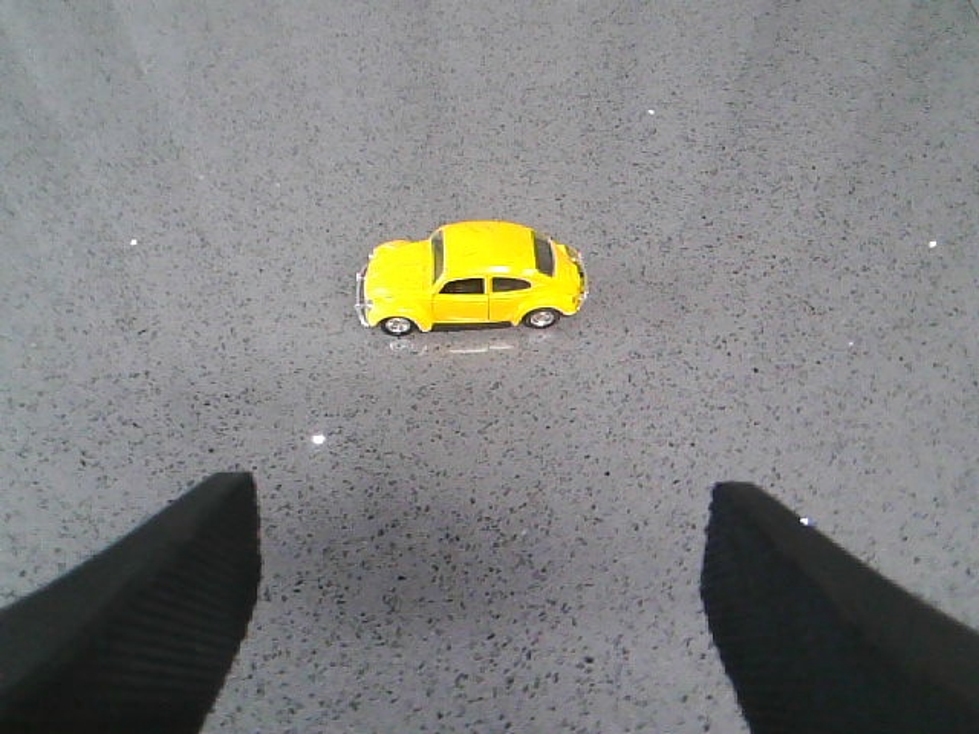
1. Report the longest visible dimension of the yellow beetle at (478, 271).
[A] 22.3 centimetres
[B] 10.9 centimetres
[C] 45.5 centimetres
B
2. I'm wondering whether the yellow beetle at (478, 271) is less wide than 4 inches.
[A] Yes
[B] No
A
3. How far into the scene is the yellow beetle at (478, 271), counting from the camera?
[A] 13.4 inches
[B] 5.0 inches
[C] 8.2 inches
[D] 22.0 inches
A
